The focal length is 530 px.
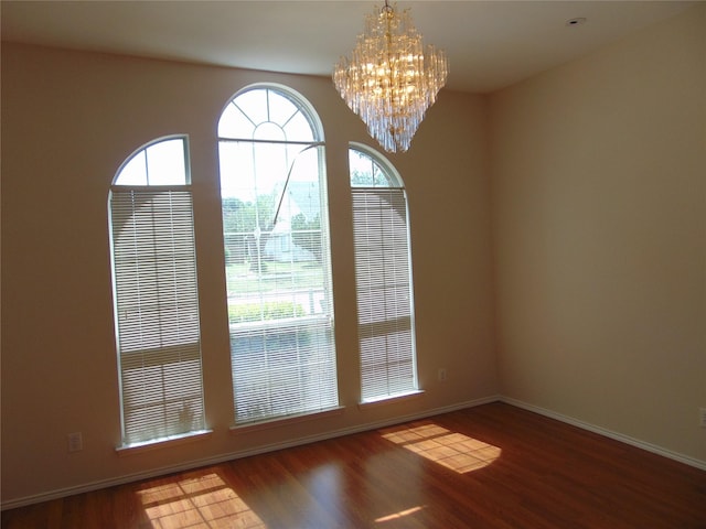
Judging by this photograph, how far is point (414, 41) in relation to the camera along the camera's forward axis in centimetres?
259

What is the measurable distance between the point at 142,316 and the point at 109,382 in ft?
1.58

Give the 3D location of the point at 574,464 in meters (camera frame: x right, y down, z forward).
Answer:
(1.48, 1.34, 3.55)

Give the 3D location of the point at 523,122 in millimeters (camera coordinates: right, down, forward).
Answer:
(1483, -1233, 4625)

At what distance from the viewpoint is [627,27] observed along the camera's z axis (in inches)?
140

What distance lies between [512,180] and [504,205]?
243mm

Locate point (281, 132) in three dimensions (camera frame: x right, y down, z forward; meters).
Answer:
(-0.56, -1.04, 4.21)

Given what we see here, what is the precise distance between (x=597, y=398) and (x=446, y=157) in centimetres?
237

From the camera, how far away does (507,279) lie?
4914 mm

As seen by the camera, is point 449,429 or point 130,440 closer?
point 130,440

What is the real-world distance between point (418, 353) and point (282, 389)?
1.25 meters

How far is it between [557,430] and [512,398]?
76 cm

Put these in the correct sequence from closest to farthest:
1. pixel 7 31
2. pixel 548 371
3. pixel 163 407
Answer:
pixel 7 31 → pixel 163 407 → pixel 548 371

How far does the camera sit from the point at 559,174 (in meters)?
4.31

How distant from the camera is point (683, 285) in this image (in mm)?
3451

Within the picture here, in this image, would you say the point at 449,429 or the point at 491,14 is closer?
the point at 491,14

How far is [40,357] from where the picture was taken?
3.40 m

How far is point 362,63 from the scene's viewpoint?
2.63 m

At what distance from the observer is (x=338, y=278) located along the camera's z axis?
430 cm

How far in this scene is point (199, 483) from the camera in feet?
11.6

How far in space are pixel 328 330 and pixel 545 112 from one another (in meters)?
2.54

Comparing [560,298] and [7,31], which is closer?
[7,31]

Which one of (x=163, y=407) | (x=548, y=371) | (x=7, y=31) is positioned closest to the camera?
(x=7, y=31)
